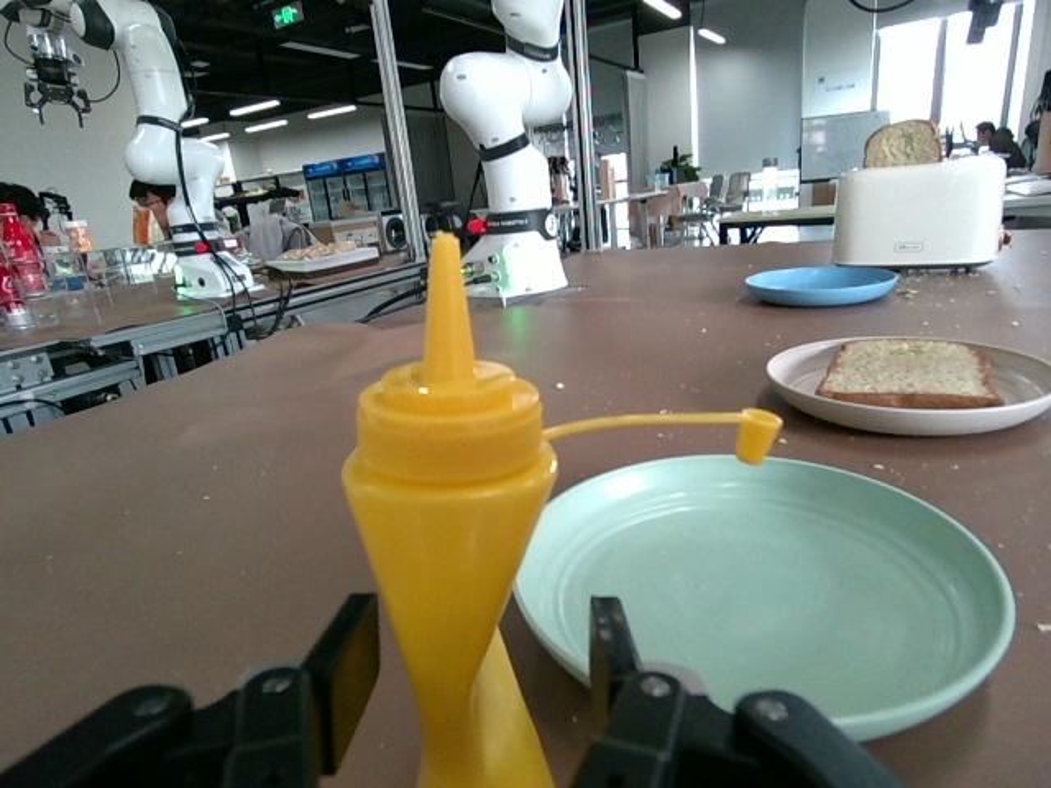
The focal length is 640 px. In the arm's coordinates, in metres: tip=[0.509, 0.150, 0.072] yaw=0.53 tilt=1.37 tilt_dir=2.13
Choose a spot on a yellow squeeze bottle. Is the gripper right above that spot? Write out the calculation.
Yellow squeeze bottle: at (450, 467)
Going straight down, the gripper lands at: (489, 636)
Gap right in the image ≈ 0.003 m
Gap up in the image ≈ -0.027 m (as if seen from straight overhead; perspective puts the point's pixel above the landing spot)
Image right, in the arm's axes = (cos(yaw), sin(yaw)) = (cos(0.53), sin(0.53)) = (0.863, 0.506)
Image up, in the arm's axes = (-sin(yaw), cos(yaw)) = (-0.506, 0.863)
Move = gap right · image right + gap up · image up = 0.003 · (0.863, 0.506) + (-0.027) · (-0.506, 0.863) = (0.016, -0.022) m
Target = tip + move = (0.509, 0.150) + (0.016, -0.022) = (0.525, 0.128) m
Distance to move = √(0.016² + (-0.022)²) = 0.027 m
Lined up (within 0.02 m)? 0.027 ≥ 0.02, so no
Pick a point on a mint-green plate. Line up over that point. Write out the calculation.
Mint-green plate: at (812, 581)
Going straight down, the gripper lands at: (489, 636)
Gap right in the image ≈ 0.131 m
Gap up in the image ≈ 0.106 m
Image right, in the arm's axes = (cos(yaw), sin(yaw)) = (cos(0.53), sin(0.53)) = (0.863, 0.506)
Image up, in the arm's axes = (-sin(yaw), cos(yaw)) = (-0.506, 0.863)
Move = gap right · image right + gap up · image up = 0.131 · (0.863, 0.506) + 0.106 · (-0.506, 0.863) = (0.059, 0.158) m
Target = tip + move = (0.509, 0.150) + (0.059, 0.158) = (0.568, 0.308) m
Distance to move = √(0.059² + 0.158²) = 0.169 m
Lined up before moving (within 0.02 m)? 0.169 ≥ 0.02, so no
